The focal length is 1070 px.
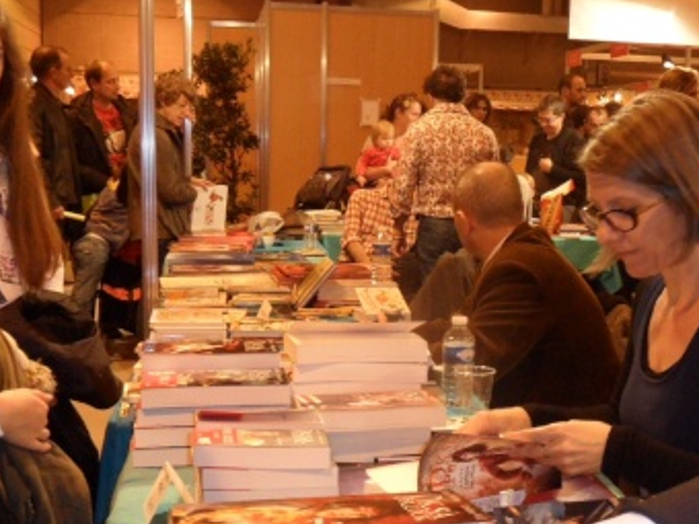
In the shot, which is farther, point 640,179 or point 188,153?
point 188,153

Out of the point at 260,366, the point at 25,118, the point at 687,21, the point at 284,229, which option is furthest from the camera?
the point at 687,21

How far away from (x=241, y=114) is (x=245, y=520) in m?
10.7

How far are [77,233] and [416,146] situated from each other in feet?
7.94

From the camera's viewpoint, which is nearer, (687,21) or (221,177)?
(687,21)

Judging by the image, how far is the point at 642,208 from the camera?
2072 mm

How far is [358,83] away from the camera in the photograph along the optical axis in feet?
33.9

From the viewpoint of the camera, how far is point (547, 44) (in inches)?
672

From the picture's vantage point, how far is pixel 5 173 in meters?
2.46

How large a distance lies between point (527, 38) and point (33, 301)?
50.6 ft

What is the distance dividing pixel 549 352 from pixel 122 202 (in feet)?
15.5

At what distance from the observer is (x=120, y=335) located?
24.1ft

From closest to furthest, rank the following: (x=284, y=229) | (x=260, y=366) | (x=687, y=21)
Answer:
(x=260, y=366) → (x=284, y=229) → (x=687, y=21)

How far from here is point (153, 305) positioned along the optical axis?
141 inches

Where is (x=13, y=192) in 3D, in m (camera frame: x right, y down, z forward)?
(-0.74, -0.15, 2.46)

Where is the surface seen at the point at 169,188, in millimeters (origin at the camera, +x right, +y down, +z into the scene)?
(-1089, -448, 6746)

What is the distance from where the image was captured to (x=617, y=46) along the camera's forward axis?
40.8 ft

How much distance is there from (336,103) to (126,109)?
9.50 ft

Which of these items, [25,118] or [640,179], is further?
[25,118]

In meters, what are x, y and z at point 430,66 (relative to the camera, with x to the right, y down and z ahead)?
(0.80, -1.89, 10.49)

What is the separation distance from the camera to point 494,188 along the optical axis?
118 inches

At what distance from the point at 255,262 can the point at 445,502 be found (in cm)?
263

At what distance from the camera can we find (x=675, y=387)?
6.40ft
